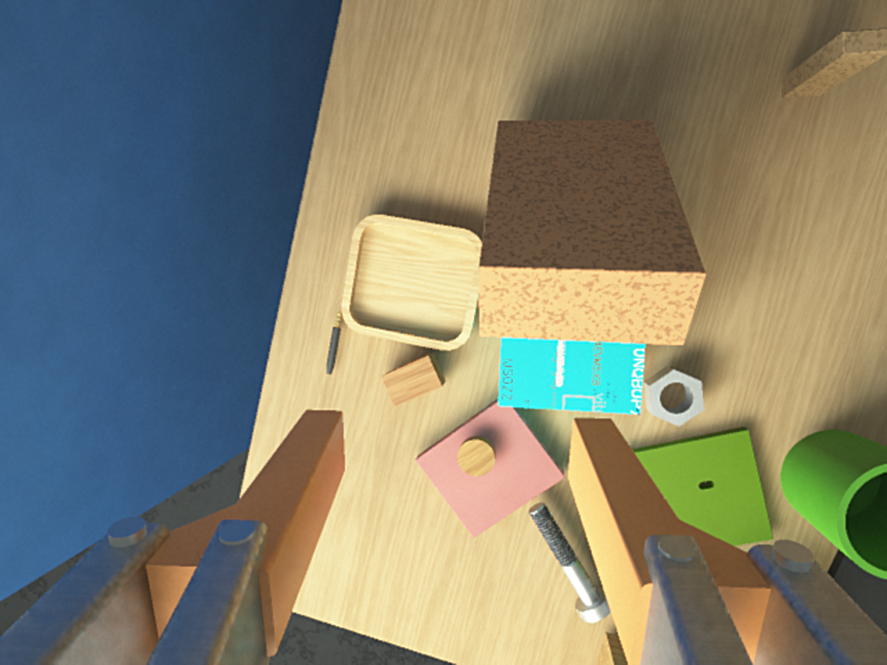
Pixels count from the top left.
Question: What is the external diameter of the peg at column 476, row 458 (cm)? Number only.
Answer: 3.0

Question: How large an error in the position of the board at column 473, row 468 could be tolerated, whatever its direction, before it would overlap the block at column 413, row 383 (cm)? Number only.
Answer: 3.7

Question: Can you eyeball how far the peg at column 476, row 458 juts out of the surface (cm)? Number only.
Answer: 1.2

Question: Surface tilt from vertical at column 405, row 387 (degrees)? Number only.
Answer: 90

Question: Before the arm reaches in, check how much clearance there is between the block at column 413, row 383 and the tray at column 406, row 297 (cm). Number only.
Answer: 0.6

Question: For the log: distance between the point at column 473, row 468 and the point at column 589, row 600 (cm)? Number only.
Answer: 14.1

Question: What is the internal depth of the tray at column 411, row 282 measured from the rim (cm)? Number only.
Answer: 1.0

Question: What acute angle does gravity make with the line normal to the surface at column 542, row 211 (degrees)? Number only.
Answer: 52

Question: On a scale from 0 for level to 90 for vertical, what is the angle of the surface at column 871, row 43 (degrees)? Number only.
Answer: 1

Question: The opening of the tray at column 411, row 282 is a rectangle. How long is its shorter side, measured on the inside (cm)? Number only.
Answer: 8.5

